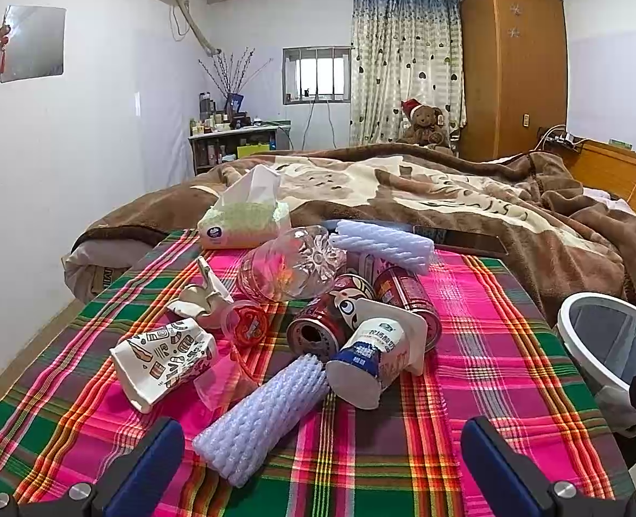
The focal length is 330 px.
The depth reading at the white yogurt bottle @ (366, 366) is 7.9 inches.
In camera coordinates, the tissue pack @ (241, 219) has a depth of 19.7 inches.
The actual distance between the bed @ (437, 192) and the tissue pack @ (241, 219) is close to 30.1 inches.
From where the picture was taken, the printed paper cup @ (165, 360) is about 9.7 inches away.
